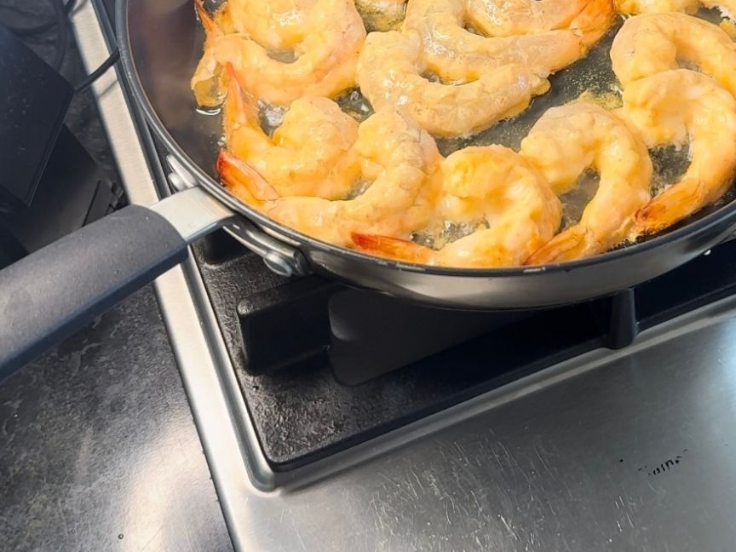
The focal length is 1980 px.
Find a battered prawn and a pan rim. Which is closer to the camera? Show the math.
Battered prawn: pixel (374, 167), depth ~ 76.2 cm
Pan rim: pixel (539, 270), depth ~ 66.7 cm
Compare the depths: 66.7 < 76.2
Answer: pan rim
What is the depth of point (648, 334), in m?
0.763
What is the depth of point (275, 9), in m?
0.818
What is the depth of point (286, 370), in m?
0.743
